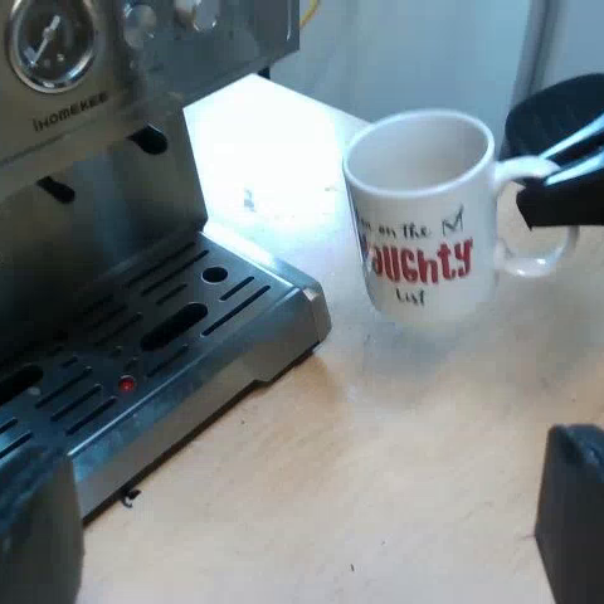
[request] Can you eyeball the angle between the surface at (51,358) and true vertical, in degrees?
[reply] about 89 deg
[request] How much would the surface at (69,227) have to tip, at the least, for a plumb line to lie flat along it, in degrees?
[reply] about 0 deg
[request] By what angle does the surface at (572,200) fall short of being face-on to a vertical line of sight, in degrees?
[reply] about 84 deg
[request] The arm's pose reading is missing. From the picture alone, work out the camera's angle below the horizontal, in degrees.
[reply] about 42 deg
